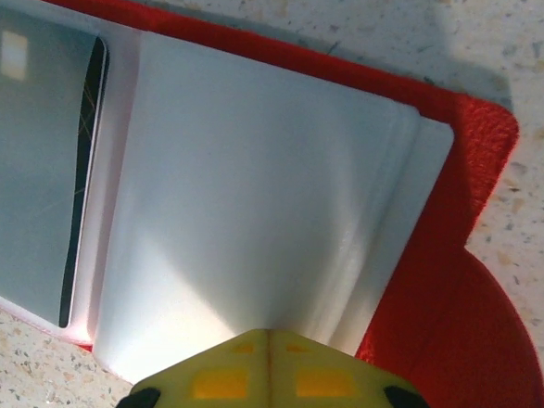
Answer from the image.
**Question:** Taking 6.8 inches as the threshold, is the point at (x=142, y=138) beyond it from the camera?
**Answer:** no

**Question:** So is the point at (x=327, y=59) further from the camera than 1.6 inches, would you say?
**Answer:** yes

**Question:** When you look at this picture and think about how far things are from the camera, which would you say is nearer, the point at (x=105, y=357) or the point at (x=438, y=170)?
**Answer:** point at (x=438, y=170)

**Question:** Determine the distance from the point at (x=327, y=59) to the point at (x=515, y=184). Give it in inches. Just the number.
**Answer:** 1.9

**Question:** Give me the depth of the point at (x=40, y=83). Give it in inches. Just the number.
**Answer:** 3.7

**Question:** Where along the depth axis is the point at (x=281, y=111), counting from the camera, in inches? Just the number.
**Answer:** 3.0

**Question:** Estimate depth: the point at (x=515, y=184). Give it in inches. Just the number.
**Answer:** 3.0

